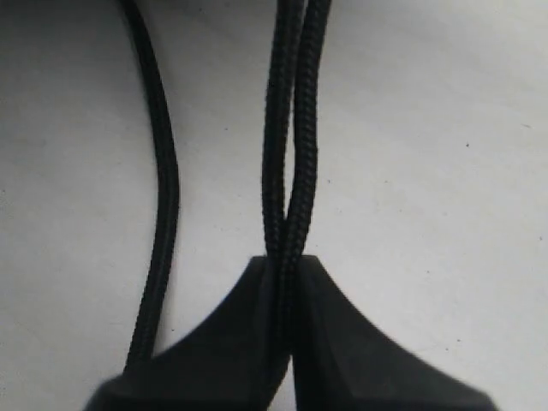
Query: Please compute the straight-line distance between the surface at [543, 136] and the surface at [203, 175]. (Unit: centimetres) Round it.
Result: 18
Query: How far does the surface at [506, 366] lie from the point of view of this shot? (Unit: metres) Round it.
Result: 0.17
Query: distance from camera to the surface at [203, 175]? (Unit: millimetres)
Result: 194
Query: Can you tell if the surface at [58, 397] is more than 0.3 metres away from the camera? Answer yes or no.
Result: No.
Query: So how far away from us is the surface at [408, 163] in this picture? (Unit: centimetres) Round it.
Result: 21
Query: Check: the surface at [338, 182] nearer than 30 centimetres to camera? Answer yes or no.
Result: Yes.
